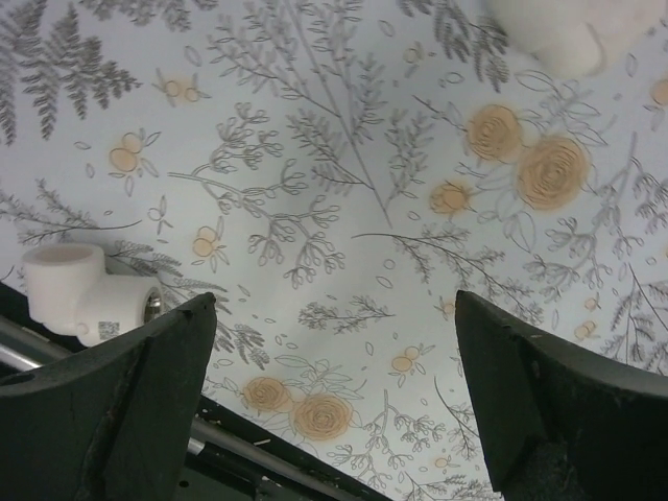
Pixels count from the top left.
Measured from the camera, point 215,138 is 20 cm away.
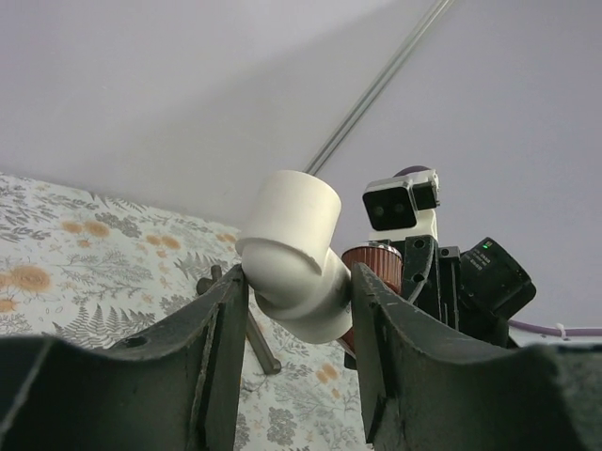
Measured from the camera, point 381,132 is 99 cm away.
